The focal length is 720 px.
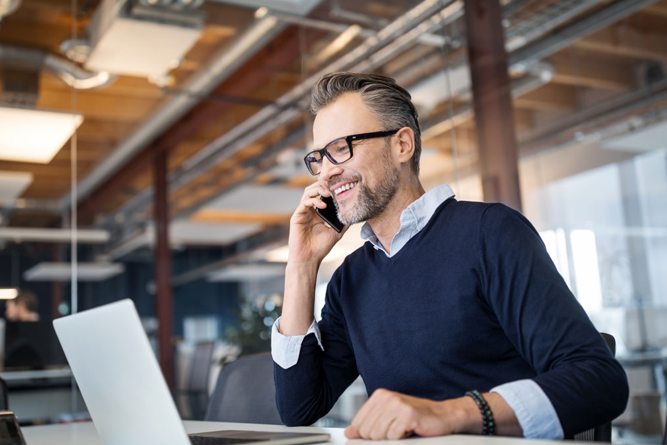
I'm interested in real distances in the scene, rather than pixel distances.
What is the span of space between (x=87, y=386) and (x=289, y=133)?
4.18 meters

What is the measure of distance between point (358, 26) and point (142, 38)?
4.68ft

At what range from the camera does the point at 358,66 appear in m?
4.86

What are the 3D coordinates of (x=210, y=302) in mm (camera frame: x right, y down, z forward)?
(-882, 574, 5189)

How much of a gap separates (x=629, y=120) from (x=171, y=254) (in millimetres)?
3180

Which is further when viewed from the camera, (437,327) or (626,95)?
(626,95)

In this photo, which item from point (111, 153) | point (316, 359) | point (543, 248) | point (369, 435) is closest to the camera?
point (369, 435)

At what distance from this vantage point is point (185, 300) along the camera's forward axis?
510 centimetres

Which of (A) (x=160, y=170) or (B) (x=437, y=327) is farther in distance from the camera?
(A) (x=160, y=170)

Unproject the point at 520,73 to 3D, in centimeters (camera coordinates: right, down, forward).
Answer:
(102, -81, 391)

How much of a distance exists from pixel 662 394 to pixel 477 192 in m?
1.46

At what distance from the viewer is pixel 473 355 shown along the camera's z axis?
154 cm

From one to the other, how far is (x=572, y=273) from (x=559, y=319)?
2424mm

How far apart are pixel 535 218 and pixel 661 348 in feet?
3.04

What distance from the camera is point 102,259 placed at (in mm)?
4592

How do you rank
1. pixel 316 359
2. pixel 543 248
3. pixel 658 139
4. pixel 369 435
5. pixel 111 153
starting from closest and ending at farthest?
pixel 369 435 → pixel 543 248 → pixel 316 359 → pixel 658 139 → pixel 111 153

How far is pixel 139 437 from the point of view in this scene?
122 cm

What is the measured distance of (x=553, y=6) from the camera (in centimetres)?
373

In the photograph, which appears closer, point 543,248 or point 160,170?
point 543,248

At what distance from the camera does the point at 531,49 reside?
384 centimetres

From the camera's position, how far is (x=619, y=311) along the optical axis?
3416mm

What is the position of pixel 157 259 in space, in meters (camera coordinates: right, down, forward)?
(-1.23, 0.26, 5.06)

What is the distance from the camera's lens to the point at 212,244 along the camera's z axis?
17.5 ft
